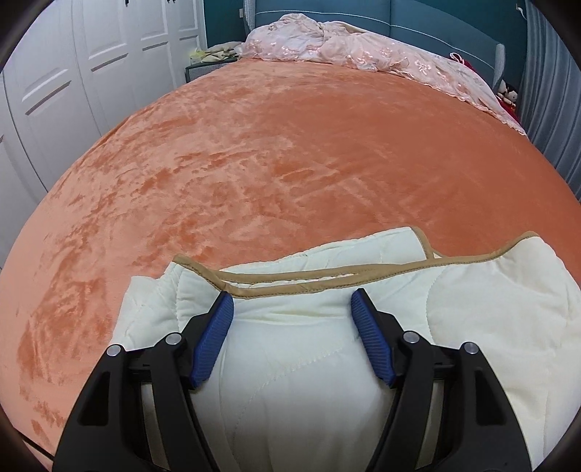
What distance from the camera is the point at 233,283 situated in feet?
0.427

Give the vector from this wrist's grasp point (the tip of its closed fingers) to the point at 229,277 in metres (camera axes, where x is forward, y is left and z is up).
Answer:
(0.002, 0.037, 0.009)

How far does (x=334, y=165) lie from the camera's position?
22.9cm

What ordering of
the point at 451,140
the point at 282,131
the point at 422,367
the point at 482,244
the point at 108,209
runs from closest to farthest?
the point at 422,367
the point at 482,244
the point at 108,209
the point at 282,131
the point at 451,140

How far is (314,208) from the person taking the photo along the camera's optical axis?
0.616 feet

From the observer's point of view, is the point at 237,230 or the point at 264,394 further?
the point at 237,230

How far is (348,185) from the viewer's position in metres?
0.209

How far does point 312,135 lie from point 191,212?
185 mm

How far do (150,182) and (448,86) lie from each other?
130.8 cm

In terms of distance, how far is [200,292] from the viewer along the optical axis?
123 millimetres

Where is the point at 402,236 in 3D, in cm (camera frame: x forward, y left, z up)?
(15.1, -8.3, -0.1)

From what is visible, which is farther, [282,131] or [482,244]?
[282,131]

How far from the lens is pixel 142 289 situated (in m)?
0.124

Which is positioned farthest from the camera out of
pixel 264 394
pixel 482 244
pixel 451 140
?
pixel 451 140

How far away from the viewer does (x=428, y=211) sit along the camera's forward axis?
7.47 inches

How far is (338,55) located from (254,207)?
3.392 ft

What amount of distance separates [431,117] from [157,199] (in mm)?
549

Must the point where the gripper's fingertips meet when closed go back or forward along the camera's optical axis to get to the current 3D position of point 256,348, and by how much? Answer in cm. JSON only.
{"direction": "back", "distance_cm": 3.3}

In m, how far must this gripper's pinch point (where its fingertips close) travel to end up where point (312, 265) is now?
0.023

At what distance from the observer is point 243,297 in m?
0.124

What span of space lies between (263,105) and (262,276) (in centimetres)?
34.9

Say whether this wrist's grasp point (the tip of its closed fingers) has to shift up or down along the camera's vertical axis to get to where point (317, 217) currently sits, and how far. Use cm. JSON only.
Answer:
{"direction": "up", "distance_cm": 5.0}

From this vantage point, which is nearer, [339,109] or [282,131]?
[282,131]

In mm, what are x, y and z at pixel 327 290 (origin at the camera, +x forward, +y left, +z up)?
(124, -21, -31)

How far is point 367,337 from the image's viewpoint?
0.091m

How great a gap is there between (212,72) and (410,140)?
0.837 meters

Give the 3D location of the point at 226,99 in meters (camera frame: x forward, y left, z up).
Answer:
(0.392, 0.134, 0.285)
